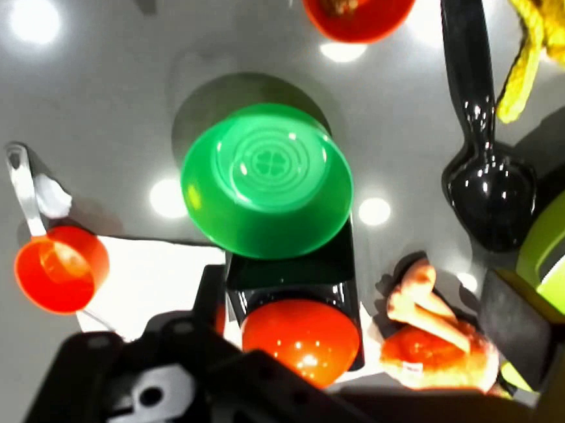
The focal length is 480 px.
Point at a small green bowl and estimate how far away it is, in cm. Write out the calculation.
Pixel: (266, 176)
Edges: (202, 231), (332, 141)
Apparent size = sqrt((332 - 202)**2 + (231 - 141)**2) = 158 px
Physical size ~ 11.5 cm
Depth = focal length * physical size / apparent size = 480 * 11.5 / 158 = 34.9 cm
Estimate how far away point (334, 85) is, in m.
0.321
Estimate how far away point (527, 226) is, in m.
0.336
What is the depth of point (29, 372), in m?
0.579
